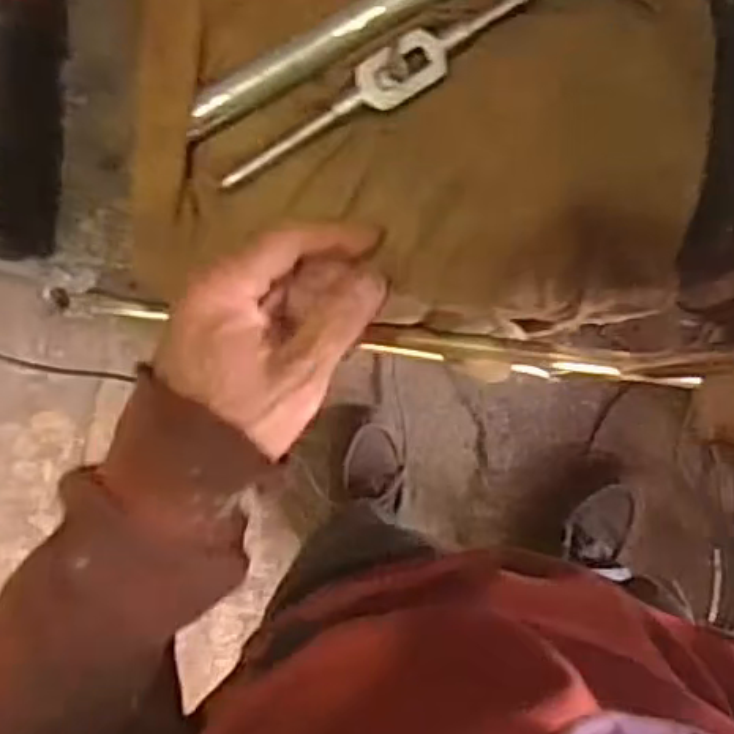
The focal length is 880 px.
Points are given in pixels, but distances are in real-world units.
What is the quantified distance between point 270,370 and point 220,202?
13.8 centimetres

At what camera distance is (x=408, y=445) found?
1.305 metres

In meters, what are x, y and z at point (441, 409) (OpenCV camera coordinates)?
(0.111, 0.063, 1.313)

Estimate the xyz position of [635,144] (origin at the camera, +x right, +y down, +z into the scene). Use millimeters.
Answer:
(120, -100, 394)

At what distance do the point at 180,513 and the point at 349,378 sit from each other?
95.4cm

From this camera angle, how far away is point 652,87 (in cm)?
38.4

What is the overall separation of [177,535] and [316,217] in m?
0.183

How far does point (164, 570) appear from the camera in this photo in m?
0.352

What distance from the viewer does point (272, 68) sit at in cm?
45.0

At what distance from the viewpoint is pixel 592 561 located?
124.3 centimetres

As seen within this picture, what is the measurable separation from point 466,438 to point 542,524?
0.552 ft

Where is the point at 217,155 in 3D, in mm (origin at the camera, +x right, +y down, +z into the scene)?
(-77, -109, 457)

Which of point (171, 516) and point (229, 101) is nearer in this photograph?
point (171, 516)

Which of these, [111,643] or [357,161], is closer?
[111,643]

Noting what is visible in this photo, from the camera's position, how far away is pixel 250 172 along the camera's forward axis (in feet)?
1.506

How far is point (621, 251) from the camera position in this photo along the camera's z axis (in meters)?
0.418

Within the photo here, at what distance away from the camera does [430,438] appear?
1310 millimetres

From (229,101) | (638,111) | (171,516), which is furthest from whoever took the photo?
(229,101)

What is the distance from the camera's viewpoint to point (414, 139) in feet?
1.468

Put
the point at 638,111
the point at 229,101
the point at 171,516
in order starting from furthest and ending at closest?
the point at 229,101 → the point at 638,111 → the point at 171,516

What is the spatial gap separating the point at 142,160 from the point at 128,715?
10.16 inches

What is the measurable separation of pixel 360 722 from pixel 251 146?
0.926 ft
